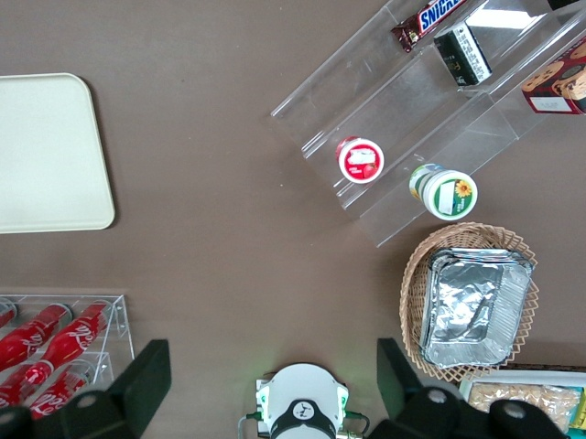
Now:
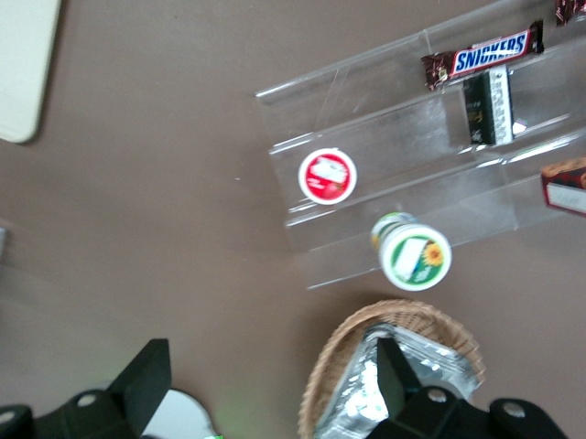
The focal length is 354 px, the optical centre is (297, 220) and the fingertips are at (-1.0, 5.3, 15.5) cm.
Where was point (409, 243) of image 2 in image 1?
[443, 188]
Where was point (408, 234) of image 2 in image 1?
[440, 182]
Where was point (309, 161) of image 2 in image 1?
[344, 156]
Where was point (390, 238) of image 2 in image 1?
[427, 189]
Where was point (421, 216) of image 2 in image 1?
[442, 160]
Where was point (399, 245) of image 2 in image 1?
[436, 192]
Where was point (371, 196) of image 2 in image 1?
[398, 161]
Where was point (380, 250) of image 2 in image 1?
[422, 199]
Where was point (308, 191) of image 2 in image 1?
[352, 178]
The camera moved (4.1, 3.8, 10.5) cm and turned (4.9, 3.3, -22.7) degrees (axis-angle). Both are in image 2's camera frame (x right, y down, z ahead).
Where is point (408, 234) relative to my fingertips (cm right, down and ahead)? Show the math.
In image 1: (440, 182)
Lens distortion: small
Corrected for the turn = (440, 182) rotated by (-4.9, -3.3, 22.7) degrees = (415, 265)
Parallax in y = 265 − 234 = 31 px
Pixels from centre = 265 − 220 = 45 px
Depth = (focal length × move down − pixels from centre × move ahead) / parallax = (354 × 3.8 − 45 × 10.5) / 31 = (1345.2 − 472.5) / 31 = 872.7 / 31 = 28.2 cm
Right of the camera = (x − centre x) × depth / focal length = (408 − 297) × 28.2 / 354 = 8.8 cm
Down from the camera = (y − centre y) × depth / focal length = (234 − 220) × 28.2 / 354 = 1.1 cm
From the fingertips = (right, down, depth) − fingertips = (8.8, 1.1, 28.2) − (-1.0, 5.3, 15.5) = (9.8, -4.2, 12.7) cm
Would the fingertips close on that exact spot? no
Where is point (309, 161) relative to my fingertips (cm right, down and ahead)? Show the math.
In image 1: (344, 156)
Lens distortion: small
Corrected for the turn = (344, 156) rotated by (-4.9, -3.3, 22.7) degrees = (338, 205)
Parallax in y = 205 − 161 = 44 px
Pixels from centre = 205 − 220 = -15 px
Depth = (focal length × move down − pixels from centre × move ahead) / parallax = (354 × 3.8 − (-15) × 10.5) / 44 = (1345.2 − (-157.5)) / 44 = 1502.7 / 44 = 34.2 cm
Right of the camera = (x − centre x) × depth / focal length = (309 − 297) × 34.2 / 354 = 1.2 cm
Down from the camera = (y − centre y) × depth / focal length = (161 − 220) × 34.2 / 354 = -5.7 cm
From the fingertips = (right, down, depth) − fingertips = (1.2, -5.7, 34.2) − (-1.0, 5.3, 15.5) = (2.2, -11.0, 18.7) cm
Would the fingertips close on that exact spot? no
